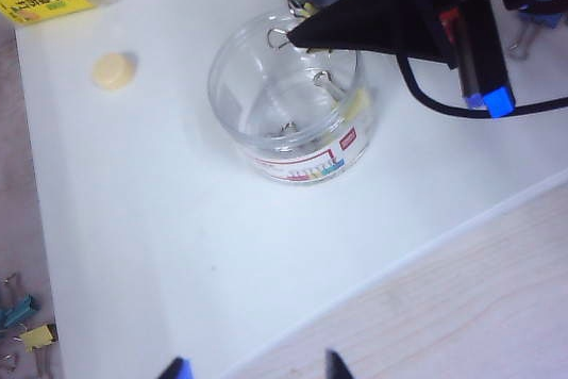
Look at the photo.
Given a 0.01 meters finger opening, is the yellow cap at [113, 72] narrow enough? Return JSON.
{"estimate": false}
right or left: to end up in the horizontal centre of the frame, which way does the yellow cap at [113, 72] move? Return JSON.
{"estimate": "right"}
